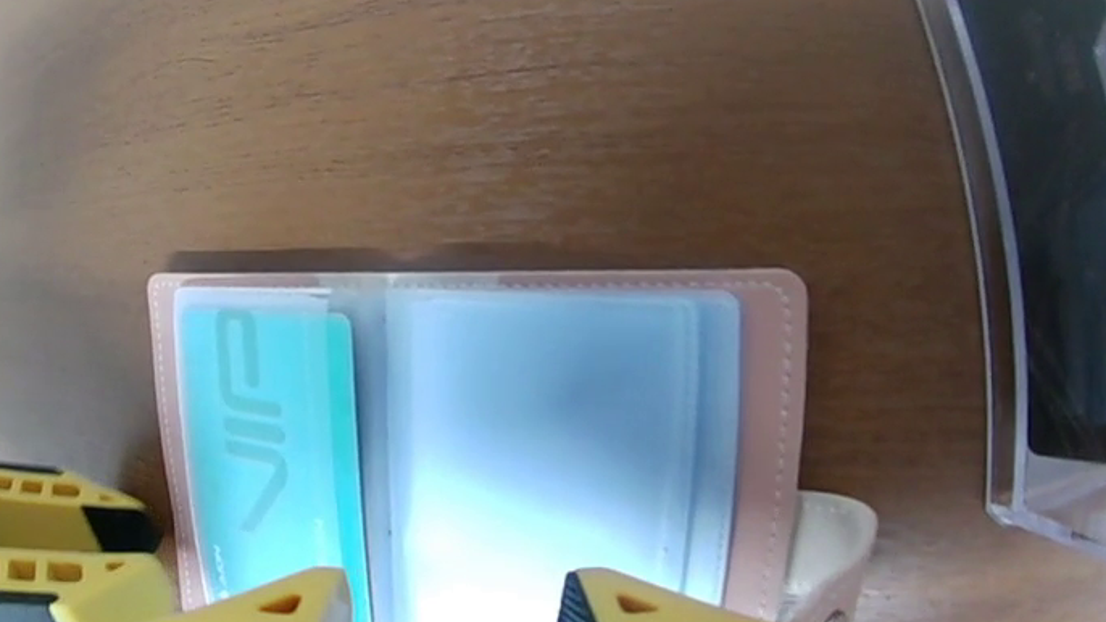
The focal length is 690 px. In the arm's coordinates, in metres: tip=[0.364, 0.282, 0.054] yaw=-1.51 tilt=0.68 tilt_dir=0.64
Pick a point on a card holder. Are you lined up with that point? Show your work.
Card holder: pixel (557, 414)
Where the gripper would land if lowered vertically: (573, 507)
Offset right in the image ≈ -0.003 m
Offset up in the image ≈ 0.018 m
Image right, in the arm's axes = (cos(yaw), sin(yaw)) = (cos(-1.51), sin(-1.51)) = (0.061, -0.998)
Image up, in the arm's axes = (-sin(yaw), cos(yaw)) = (0.998, 0.061)
Move = offset right × image right + offset up × image up = -0.003 × (0.061, -0.998) + 0.018 × (0.998, 0.061) = (0.018, 0.004) m
Goal = tip + move = (0.364, 0.282) + (0.018, 0.004) = (0.382, 0.286) m
Distance to move = √(0.018² + 0.004²) = 0.018 m
Lined up (within 0.02 m)? 0.018 < 0.02, so yes
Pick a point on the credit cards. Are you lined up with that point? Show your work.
Credit cards: pixel (270, 447)
Where the gripper would land if lowered vertically: (573, 507)
Offset right in the image ≈ -0.074 m
Offset up in the image ≈ 0.005 m
Image right, in the arm's axes = (cos(yaw), sin(yaw)) = (cos(-1.51), sin(-1.51)) = (0.061, -0.998)
Image up, in the arm's axes = (-sin(yaw), cos(yaw)) = (0.998, 0.061)
Move = offset right × image right + offset up × image up = -0.074 × (0.061, -0.998) + 0.005 × (0.998, 0.061) = (0.000, 0.074) m
Goal = tip + move = (0.364, 0.282) + (0.000, 0.074) = (0.364, 0.356) m
Distance to move = √(0.000² + 0.074²) = 0.074 m
Lined up (within 0.02 m)? 0.074 ≥ 0.02, so no
